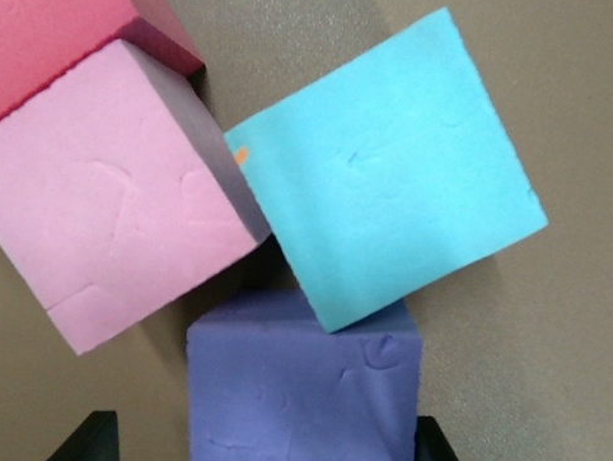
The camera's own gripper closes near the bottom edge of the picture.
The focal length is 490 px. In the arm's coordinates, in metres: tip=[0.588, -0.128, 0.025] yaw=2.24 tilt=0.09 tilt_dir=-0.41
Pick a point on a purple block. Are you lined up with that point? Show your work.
Purple block: at (304, 432)
Where the gripper would land: (264, 440)
Gap right in the picture ≈ 0.015 m
Gap up in the picture ≈ 0.017 m
Picture right, in the arm's axes = (cos(yaw), sin(yaw)) = (cos(2.24), sin(2.24)) = (-0.620, 0.784)
Picture up, in the arm's axes = (-sin(yaw), cos(yaw)) = (-0.784, -0.620)
Move = gap right * picture right + gap up * picture up = 0.015 * (-0.620, 0.784) + 0.017 * (-0.784, -0.620) = (-0.023, 0.001) m
New position = tip + move = (0.588, -0.128) + (-0.023, 0.001) = (0.565, -0.127) m
Distance to move = sqrt((-0.023)^2 + 0.001^2) = 0.023 m
Lined up (within 0.02 m)? 0.023 >= 0.02, so no
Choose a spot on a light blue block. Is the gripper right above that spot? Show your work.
Light blue block: at (383, 168)
Where the gripper would land: (264, 440)
Gap right in the picture ≈ 0.036 m
Gap up in the picture ≈ 0.088 m
Picture right, in the arm's axes = (cos(yaw), sin(yaw)) = (cos(2.24), sin(2.24)) = (-0.620, 0.784)
Picture up, in the arm's axes = (-sin(yaw), cos(yaw)) = (-0.784, -0.620)
Move = gap right * picture right + gap up * picture up = 0.036 * (-0.620, 0.784) + 0.088 * (-0.784, -0.620) = (-0.091, -0.026) m
New position = tip + move = (0.588, -0.128) + (-0.091, -0.026) = (0.497, -0.154) m
Distance to move = sqrt((-0.091)^2 + (-0.026)^2) = 0.095 m
Lined up (within 0.02 m)? 0.095 >= 0.02, so no
